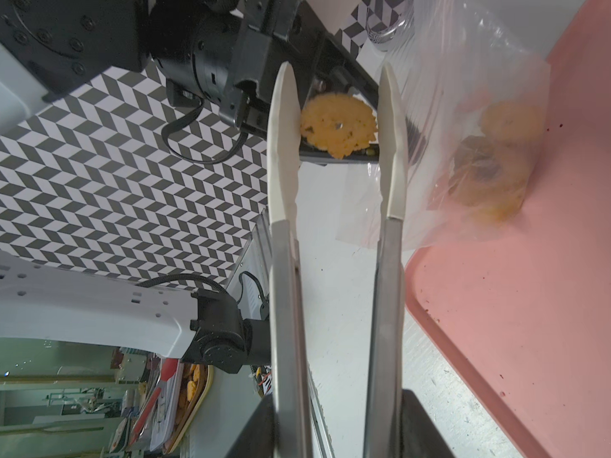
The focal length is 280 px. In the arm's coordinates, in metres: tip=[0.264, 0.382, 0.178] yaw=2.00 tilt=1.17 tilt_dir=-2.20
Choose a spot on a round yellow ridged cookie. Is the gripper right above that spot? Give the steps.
Round yellow ridged cookie: pixel (334, 125)
Going straight down, the gripper lands at: (331, 410)
Gap right in the image ≈ -0.002 m
Gap up in the image ≈ 0.134 m
Image right, in the arm's axes = (cos(yaw), sin(yaw)) = (cos(2.00), sin(2.00)) = (-0.416, 0.909)
Image up, in the arm's axes = (-sin(yaw), cos(yaw)) = (-0.909, -0.416)
Move = gap right · image right + gap up · image up = -0.002 · (-0.416, 0.909) + 0.134 · (-0.909, -0.416) = (-0.121, -0.058) m
Target = tip + move = (0.264, 0.382) + (-0.121, -0.058) = (0.143, 0.324) m
Length of the move = √((-0.121)² + (-0.058)²) = 0.134 m
Lined up (within 0.02 m)? 0.134 ≥ 0.02, so no
